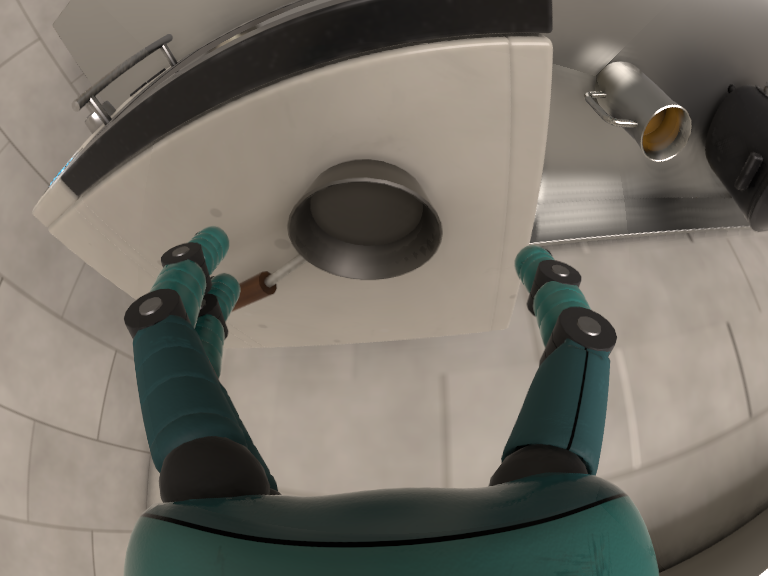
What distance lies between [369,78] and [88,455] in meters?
0.744

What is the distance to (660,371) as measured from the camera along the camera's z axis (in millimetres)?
366

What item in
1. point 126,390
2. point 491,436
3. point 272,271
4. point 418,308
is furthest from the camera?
point 126,390

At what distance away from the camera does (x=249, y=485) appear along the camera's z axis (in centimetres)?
3.7

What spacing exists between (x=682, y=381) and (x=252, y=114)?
2.177ft

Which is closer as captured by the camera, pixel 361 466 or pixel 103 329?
pixel 361 466

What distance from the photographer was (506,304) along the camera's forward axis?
33.4cm

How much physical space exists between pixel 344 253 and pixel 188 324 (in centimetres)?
17.7

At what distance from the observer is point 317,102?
0.143 metres

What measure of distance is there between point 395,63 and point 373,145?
2.07 inches

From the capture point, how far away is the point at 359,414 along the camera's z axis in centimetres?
47.2

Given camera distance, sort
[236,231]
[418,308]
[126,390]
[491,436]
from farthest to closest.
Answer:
[126,390] > [491,436] > [418,308] > [236,231]

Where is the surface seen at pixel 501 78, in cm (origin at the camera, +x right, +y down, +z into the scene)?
(6.0, -10.6, 12.7)

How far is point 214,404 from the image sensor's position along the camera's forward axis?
0.155ft

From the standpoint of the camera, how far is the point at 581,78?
0.333 metres

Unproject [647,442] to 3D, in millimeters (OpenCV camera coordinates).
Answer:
(409, 240, 321)

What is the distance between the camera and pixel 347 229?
229 mm

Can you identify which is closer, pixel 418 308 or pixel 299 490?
pixel 418 308

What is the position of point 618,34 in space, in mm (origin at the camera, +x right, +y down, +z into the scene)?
(338, -365, 251)

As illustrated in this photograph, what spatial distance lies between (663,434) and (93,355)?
3.390ft

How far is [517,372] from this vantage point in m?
0.444

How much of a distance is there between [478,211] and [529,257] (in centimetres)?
10.2

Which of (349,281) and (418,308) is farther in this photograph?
(418,308)
